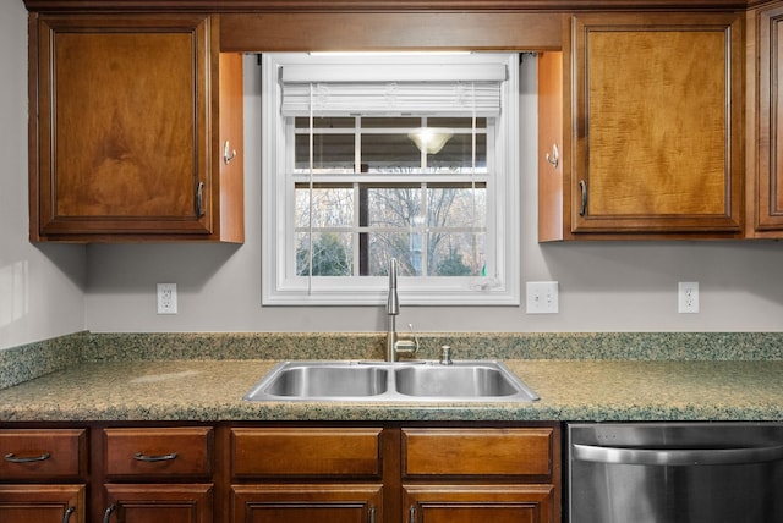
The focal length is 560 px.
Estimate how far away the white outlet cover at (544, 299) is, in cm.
211.7
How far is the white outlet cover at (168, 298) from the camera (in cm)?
212.1
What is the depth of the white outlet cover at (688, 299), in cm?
210.9
